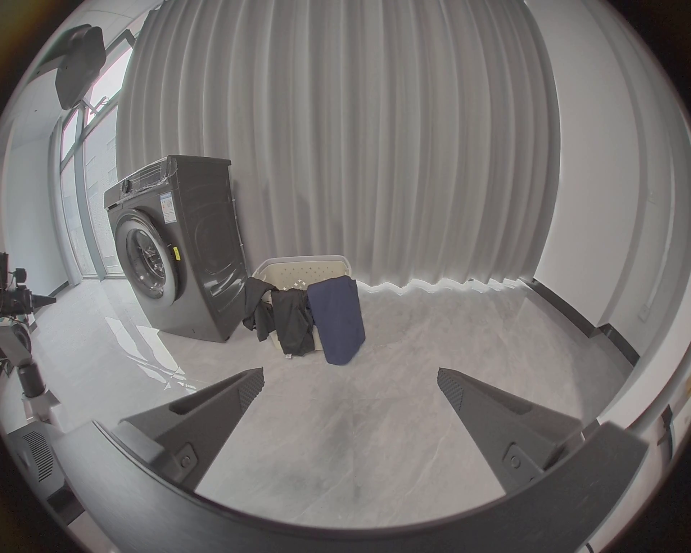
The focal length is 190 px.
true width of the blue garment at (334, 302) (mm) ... 165
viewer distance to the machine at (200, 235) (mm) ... 636
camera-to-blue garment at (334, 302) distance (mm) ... 631
